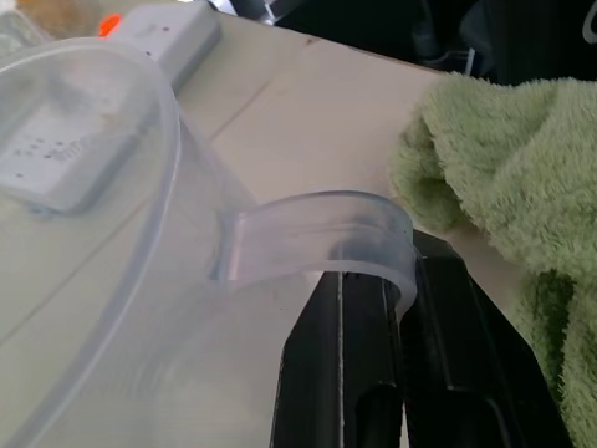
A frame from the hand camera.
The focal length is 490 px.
Camera-to-green towel at 591,220 range?
11.7 cm.
Of pixel 583,156 and pixel 353,77, which sits deeper in the scene?
Pixel 353,77.
Give the depth of pixel 545,177 relative to the camera.
12.6 cm.
